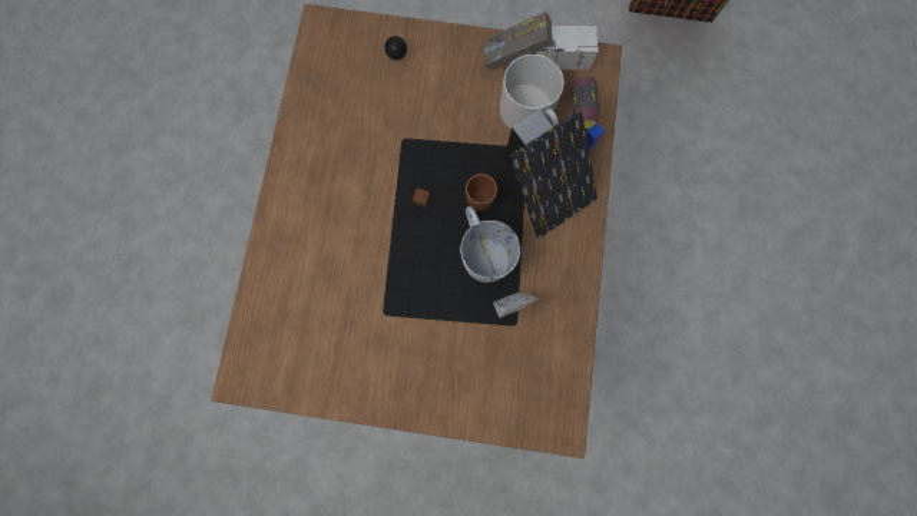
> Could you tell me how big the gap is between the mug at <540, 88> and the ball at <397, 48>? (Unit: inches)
About 7.3 in
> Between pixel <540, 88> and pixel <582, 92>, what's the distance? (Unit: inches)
About 3.0 in
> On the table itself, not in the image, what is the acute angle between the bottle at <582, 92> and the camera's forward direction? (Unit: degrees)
About 2°
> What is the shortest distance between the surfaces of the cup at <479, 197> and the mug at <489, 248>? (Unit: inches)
About 0.3 in
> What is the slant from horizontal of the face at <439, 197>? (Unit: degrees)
About 0°
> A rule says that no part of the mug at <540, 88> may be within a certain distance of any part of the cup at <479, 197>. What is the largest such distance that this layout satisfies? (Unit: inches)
About 4.6 in
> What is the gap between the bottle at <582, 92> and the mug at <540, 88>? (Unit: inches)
About 1.2 in
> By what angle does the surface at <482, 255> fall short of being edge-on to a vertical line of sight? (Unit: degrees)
About 90°
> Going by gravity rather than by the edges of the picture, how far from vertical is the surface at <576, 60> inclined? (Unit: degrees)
About 0°
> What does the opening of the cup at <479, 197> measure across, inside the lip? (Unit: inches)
About 1.8 in
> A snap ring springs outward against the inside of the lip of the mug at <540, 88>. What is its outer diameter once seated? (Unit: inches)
About 3.6 in
